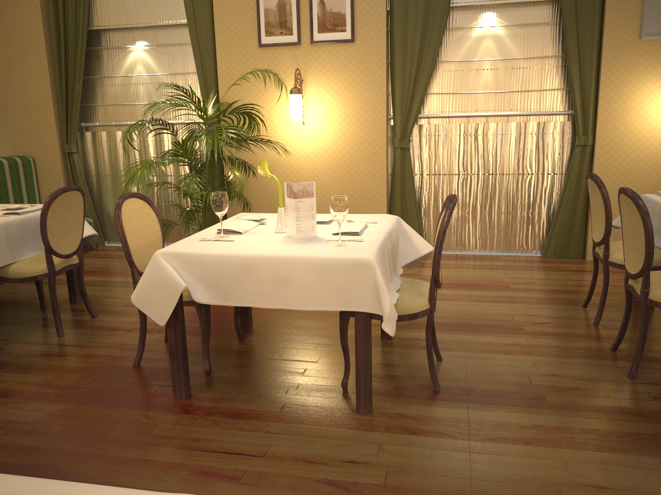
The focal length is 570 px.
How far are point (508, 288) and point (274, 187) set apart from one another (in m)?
2.50

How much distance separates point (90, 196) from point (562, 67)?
497cm

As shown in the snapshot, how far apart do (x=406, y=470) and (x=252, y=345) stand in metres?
1.49

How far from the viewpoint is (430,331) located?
2808mm

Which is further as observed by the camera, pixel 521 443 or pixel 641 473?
pixel 521 443

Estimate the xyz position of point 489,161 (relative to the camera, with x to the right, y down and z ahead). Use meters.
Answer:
(1.51, -0.82, 5.42)

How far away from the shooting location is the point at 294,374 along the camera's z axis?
3.05 metres

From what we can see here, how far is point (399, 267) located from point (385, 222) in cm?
26

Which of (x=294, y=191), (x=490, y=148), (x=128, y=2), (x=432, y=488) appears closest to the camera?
(x=432, y=488)

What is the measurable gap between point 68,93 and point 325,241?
4.53 m

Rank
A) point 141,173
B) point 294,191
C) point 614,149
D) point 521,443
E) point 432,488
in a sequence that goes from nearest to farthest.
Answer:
point 432,488 < point 521,443 < point 294,191 < point 141,173 < point 614,149

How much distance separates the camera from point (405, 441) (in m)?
2.40

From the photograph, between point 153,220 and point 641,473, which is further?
point 153,220

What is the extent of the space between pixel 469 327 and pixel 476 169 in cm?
226

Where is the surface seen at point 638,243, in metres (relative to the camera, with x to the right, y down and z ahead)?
(1.54, -0.02, 2.88)

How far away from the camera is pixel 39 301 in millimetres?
4429

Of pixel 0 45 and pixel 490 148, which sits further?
pixel 0 45

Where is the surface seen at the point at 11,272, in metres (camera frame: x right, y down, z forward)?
(-2.00, 0.16, 3.58)

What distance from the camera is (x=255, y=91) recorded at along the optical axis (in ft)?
18.2

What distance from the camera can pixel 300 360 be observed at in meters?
3.23

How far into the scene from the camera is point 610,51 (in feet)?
15.9

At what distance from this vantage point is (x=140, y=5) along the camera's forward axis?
5738 millimetres

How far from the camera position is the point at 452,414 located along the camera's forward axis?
2610 millimetres
